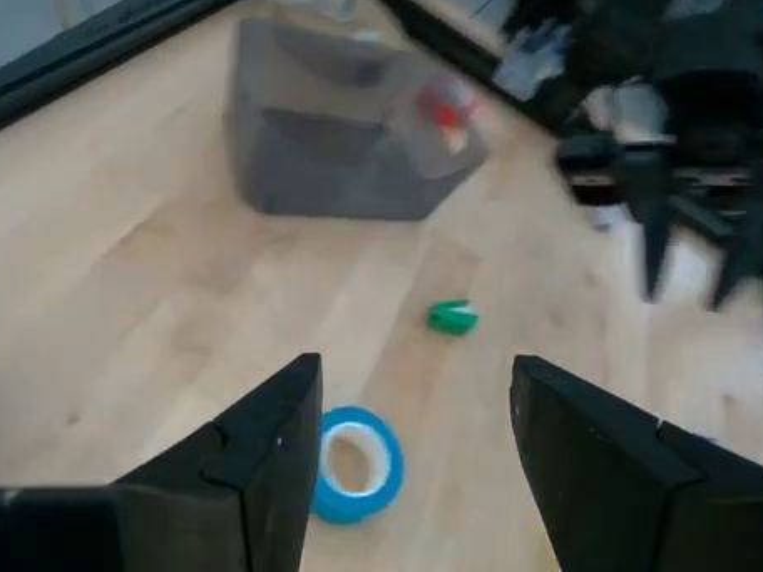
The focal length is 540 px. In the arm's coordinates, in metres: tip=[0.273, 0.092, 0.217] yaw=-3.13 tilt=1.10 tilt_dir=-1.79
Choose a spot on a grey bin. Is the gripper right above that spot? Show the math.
Grey bin: pixel (332, 121)
Going straight down, the gripper lands: below the picture
Offset right in the picture ≈ 0.044 m
Offset up in the picture ≈ 0.388 m
Picture right, in the arm's axes = (cos(yaw), sin(yaw)) = (cos(-3.13), sin(-3.13)) = (-1.000, -0.012)
Picture up, in the arm's axes = (-sin(yaw), cos(yaw)) = (0.012, -1.000)
Move = offset right × picture right + offset up × picture up = 0.044 × (-1.000, -0.012) + 0.388 × (0.012, -1.000) = (-0.039, -0.389) m
Target = tip + move = (0.273, 0.092) + (-0.039, -0.389) = (0.234, -0.297) m
Length of the move = √((-0.039)² + (-0.389)²) = 0.391 m
Lined up (within 0.02 m)? 0.391 ≥ 0.02, so no
